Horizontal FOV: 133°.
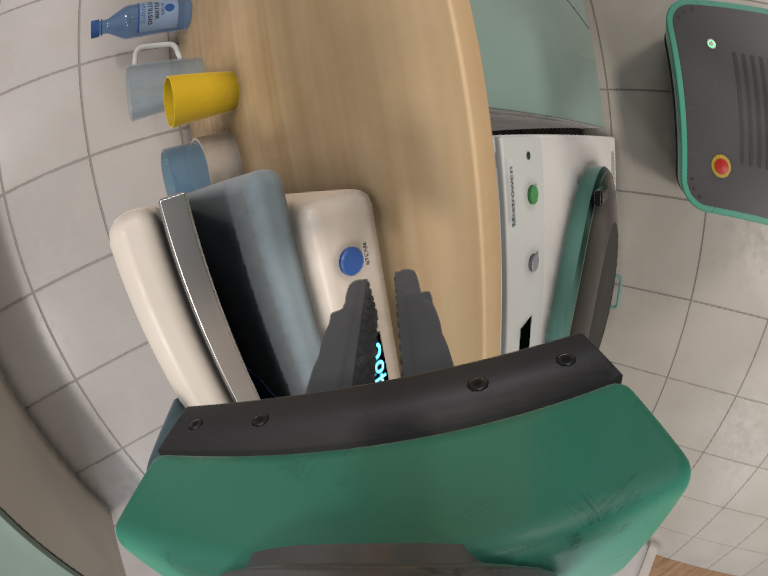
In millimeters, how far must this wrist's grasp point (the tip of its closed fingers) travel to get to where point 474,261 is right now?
70

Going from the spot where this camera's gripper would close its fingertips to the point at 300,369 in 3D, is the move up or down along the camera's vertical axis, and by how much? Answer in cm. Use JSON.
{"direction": "down", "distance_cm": 6.1}

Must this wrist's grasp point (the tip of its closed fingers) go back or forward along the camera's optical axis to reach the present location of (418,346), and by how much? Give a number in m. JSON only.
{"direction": "back", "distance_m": 0.081}

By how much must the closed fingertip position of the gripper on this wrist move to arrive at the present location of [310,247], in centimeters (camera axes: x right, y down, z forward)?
(-5.3, -3.2, 4.2)

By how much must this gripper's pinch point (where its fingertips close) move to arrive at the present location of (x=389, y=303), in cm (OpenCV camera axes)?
(0.4, 1.0, 11.4)

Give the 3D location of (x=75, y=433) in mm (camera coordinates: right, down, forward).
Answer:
(-675, 318, 449)

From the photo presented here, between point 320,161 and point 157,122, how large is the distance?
494 millimetres

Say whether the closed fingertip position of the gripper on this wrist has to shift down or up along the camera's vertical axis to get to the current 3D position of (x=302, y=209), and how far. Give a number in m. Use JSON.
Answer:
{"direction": "up", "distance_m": 0.058}

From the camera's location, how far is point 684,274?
69.8cm

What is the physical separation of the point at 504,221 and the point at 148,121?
67.2 centimetres

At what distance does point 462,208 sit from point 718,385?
4.021ft

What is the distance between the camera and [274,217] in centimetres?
20.8

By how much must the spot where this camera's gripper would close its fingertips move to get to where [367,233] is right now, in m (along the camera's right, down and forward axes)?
(-0.014, -0.046, 0.069)

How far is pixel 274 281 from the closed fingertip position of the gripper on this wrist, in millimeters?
85

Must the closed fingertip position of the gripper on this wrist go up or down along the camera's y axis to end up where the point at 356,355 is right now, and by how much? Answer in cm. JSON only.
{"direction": "down", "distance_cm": 1.9}

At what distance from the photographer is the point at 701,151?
41.0cm

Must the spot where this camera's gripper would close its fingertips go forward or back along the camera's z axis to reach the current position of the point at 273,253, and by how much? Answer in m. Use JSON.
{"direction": "forward", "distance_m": 0.028}

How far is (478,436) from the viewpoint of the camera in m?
0.052

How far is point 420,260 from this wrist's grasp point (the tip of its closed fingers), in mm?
75

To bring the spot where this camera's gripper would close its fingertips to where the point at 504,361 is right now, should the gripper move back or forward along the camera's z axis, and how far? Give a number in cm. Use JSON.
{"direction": "back", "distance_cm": 11.5}
